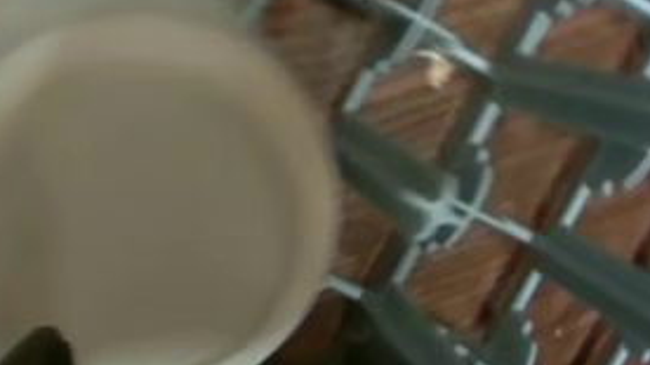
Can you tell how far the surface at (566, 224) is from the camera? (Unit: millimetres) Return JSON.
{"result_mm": 238}

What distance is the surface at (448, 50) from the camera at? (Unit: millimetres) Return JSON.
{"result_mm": 227}

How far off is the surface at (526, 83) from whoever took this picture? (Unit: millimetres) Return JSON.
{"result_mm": 218}

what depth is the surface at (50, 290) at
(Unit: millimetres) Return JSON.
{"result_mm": 115}

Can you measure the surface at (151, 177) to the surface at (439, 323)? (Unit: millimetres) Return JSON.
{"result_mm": 147}

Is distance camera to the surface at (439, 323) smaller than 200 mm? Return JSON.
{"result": false}

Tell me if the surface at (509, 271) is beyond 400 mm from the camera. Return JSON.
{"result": false}

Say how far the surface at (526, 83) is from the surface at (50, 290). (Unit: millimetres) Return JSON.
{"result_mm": 148}

